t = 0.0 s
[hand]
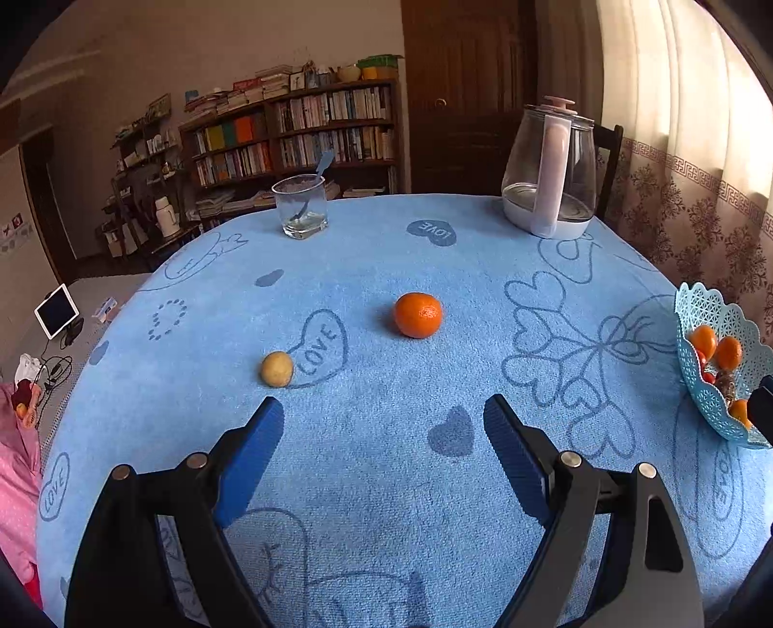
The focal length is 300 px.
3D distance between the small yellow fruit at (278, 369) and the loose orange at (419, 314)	11.1 centimeters
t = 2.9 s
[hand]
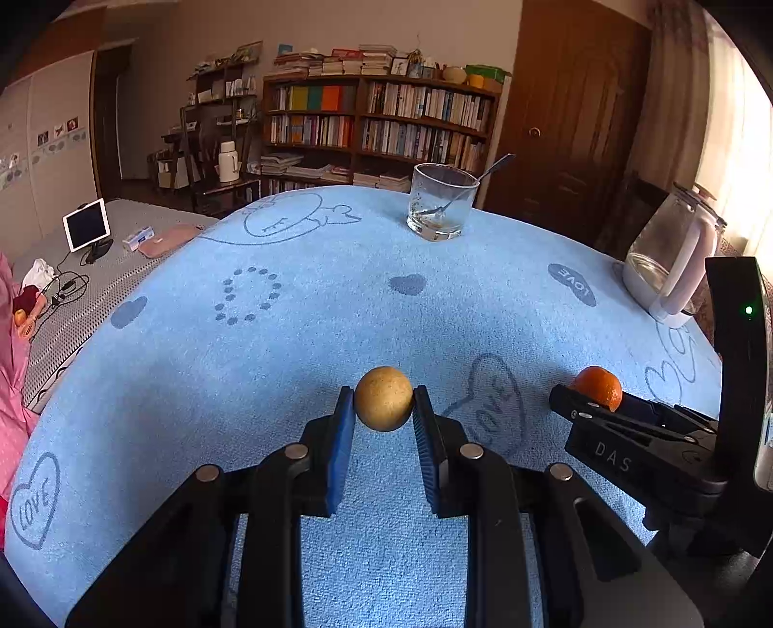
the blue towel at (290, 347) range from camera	18.0 centimeters
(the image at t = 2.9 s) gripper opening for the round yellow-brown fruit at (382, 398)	2.3 centimeters
